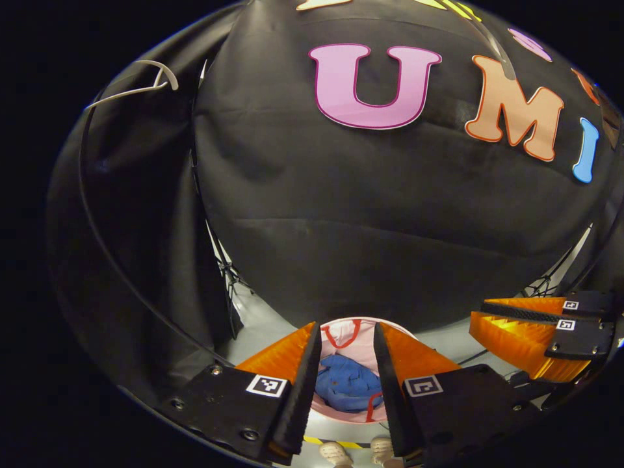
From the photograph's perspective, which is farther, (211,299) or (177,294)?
(211,299)

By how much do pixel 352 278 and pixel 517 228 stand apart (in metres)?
0.54

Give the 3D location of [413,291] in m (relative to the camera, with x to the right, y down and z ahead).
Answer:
(0.319, 0.213, 0.588)

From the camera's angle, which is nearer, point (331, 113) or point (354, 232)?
point (331, 113)

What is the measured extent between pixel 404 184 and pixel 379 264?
267 mm

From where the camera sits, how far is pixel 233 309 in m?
0.77

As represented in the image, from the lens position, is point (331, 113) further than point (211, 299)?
No

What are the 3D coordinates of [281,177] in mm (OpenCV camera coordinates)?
(-79, -158, 500)

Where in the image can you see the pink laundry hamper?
[349, 328]

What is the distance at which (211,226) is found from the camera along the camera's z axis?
26.15 inches

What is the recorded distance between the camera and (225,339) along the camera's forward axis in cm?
72.0

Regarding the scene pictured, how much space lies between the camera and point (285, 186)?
509 mm

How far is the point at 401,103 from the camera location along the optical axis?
0.33 metres

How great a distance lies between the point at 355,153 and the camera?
418 mm

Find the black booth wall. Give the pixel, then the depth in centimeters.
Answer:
(388, 214), 47.4 centimeters

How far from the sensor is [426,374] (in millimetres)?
69

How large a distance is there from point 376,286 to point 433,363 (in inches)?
22.12

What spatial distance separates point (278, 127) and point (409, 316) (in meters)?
0.82

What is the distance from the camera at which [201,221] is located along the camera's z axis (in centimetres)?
61.3
